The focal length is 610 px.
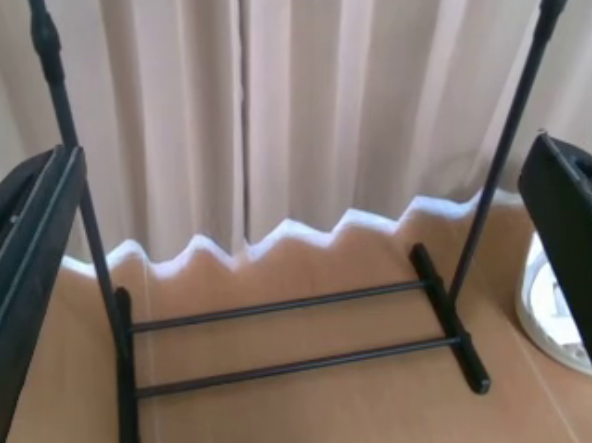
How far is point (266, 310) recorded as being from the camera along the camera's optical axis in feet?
4.85

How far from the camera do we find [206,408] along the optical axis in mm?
1309

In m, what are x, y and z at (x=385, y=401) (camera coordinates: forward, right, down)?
(1.341, 0.187, 0.382)

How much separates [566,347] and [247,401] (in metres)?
0.69

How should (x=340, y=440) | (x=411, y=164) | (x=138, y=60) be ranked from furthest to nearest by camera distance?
(x=411, y=164), (x=340, y=440), (x=138, y=60)

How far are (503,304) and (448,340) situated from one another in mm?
199

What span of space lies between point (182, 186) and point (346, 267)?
474mm

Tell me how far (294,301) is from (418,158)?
46.1cm

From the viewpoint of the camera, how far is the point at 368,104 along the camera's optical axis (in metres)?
1.41

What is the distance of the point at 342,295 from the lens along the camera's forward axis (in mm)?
1512

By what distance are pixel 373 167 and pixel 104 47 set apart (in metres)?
0.73

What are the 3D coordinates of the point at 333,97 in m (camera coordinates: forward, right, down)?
(1.294, 0.077, -0.266)

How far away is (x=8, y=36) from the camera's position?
1040 millimetres

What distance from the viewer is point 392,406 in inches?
52.41

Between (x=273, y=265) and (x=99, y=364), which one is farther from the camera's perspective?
(x=273, y=265)

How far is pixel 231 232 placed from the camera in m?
1.49

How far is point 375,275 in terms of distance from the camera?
1575 millimetres

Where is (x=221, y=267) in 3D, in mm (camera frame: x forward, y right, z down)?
(1573, -193, 116)

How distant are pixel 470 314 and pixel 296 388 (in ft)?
1.53

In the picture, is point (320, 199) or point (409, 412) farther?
point (320, 199)

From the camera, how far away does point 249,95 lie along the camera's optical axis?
1208 millimetres

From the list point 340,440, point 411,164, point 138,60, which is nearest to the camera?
point 138,60

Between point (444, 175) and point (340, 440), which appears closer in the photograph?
point (340, 440)
